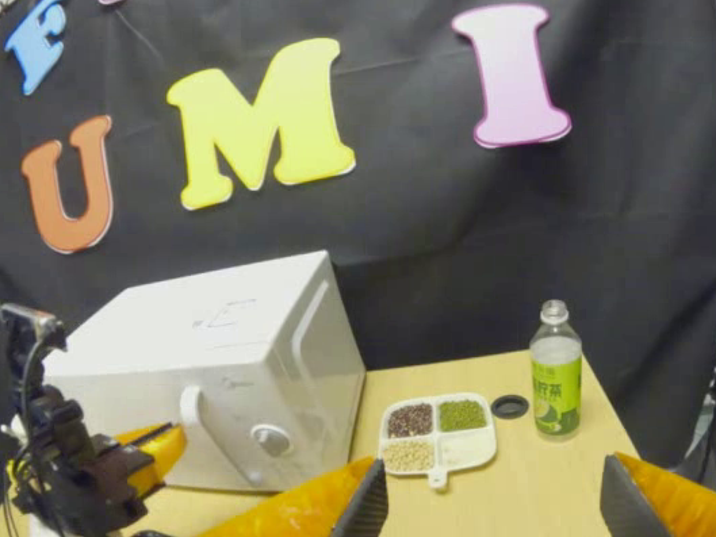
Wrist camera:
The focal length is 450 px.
| front-most of the food tray at (437, 432), the point at (608, 223) | The food tray at (437, 432) |
| the point at (416, 256) depth from viewpoint | 30.5 inches |
| measured distance the point at (688, 177) to the food tray at (437, 432) | 26.4 inches |
| the point at (688, 177) z-depth | 23.8 inches |
